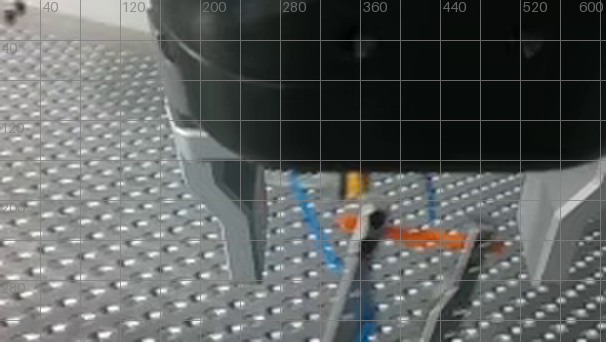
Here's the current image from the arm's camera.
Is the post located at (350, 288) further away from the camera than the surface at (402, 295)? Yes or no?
no
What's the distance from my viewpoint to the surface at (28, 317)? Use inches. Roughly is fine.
14 inches
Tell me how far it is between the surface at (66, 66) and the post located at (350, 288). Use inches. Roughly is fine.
20 inches
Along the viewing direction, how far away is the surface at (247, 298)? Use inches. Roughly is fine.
16 inches
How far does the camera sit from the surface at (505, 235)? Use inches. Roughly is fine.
20 inches
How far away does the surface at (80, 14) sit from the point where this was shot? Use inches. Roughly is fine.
29 inches
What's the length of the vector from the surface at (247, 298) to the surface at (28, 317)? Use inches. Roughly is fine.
4 inches
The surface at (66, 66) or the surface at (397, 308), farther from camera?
the surface at (66, 66)
